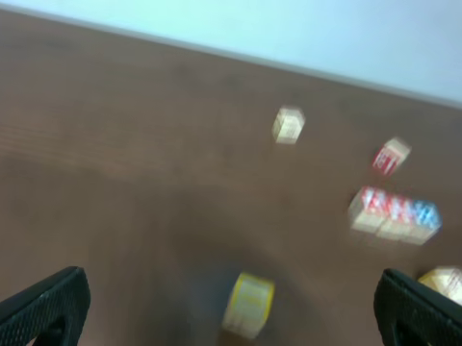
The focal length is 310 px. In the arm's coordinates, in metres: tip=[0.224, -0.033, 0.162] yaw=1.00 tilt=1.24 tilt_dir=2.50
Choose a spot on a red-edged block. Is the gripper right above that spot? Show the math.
Red-edged block: at (393, 154)
Spot straight below the gripper: below the image
Error right in the image ≈ 0.260 m
Error up in the image ≈ 0.276 m
Image right, in the arm's axes = (cos(yaw), sin(yaw)) = (cos(1.00), sin(1.00)) = (0.540, 0.841)
Image up, in the arm's axes = (-sin(yaw), cos(yaw)) = (-0.841, 0.540)
Move = error right × image right + error up × image up = 0.260 × (0.540, 0.841) + 0.276 × (-0.841, 0.540) = (-0.092, 0.368) m
New position = tip + move = (0.224, -0.033) + (-0.092, 0.368) = (0.132, 0.335) m
Distance to move = √((-0.092)² + 0.368²) = 0.379 m
Lined up (within 0.02 m)? 0.379 ≥ 0.02, so no
